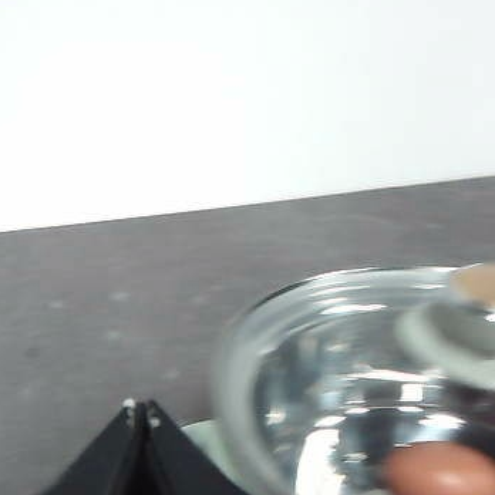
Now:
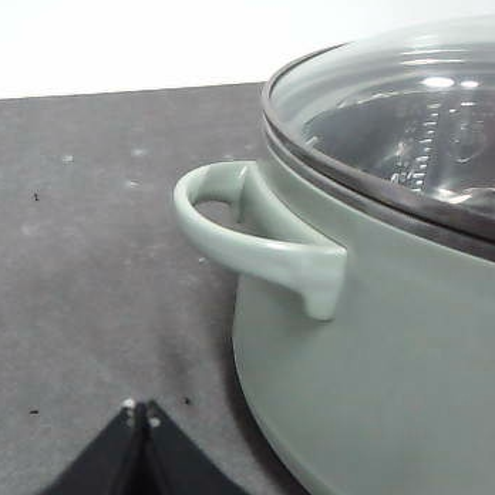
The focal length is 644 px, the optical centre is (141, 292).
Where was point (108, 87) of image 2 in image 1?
[89, 214]
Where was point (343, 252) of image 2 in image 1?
out of view
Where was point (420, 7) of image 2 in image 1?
[363, 133]
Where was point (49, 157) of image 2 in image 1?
[39, 302]
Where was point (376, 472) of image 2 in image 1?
out of view
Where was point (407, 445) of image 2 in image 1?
out of view
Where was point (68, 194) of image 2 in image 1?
[59, 346]
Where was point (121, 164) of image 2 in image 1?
[104, 309]
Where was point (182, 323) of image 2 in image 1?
hidden
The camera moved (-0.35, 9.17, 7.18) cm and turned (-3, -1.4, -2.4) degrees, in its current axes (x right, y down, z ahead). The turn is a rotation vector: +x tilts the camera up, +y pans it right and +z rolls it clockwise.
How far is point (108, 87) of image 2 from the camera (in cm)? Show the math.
Match in image 1: (89, 214)
Lens distortion: small
Corrected for the turn = (89, 214) rotated by (3, 1.4, 2.4) degrees = (109, 178)
Parallax in y = 178 - 87 = 91 px
Pixels from centre = 178 - 292 = -114 px
Depth = (focal length × move down - pixels from centre × move ahead) / parallax = (644 × 9.17 - (-114) × 7.18) / 91 = (5905.48 - (-818.52)) / 91 = 6724 / 91 = 73.9 cm
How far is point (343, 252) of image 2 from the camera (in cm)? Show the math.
Match in image 1: out of view, so can't triangulate
Depth by eye ≈ 18.6 cm
